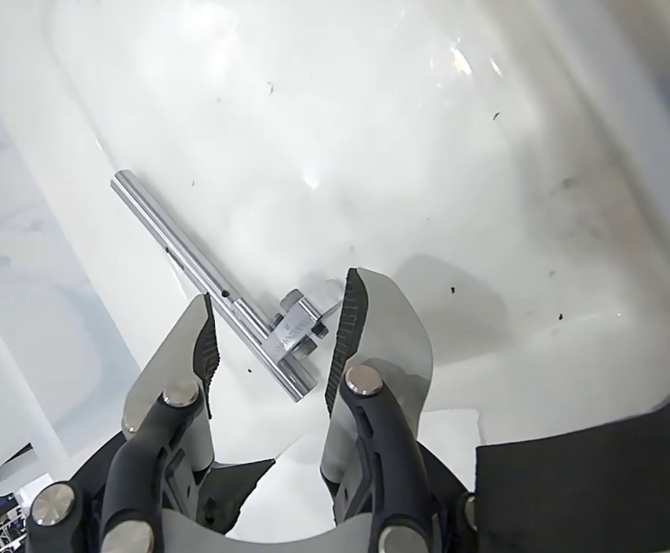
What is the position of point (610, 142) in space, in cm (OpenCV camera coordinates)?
(6.3, -3.0, 9.1)

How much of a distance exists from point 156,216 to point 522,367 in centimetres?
18.1

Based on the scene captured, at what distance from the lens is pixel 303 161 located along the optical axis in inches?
5.47

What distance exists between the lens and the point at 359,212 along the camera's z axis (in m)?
0.133

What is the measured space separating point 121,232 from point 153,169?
0.060m

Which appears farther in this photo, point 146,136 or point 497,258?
point 146,136

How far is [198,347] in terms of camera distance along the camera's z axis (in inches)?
3.95

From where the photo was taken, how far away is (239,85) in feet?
0.472

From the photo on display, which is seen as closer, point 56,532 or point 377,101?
point 56,532

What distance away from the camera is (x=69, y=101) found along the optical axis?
214 mm

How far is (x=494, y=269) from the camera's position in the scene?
11.5 centimetres

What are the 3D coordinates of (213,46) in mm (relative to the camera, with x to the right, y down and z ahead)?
(-47, -88, 144)

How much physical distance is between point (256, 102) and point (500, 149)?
8.8 cm

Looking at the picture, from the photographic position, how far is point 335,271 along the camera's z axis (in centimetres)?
14.6

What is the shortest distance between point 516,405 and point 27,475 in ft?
1.500

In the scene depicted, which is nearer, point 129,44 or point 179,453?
point 179,453

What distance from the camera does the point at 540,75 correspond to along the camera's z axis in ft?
0.309
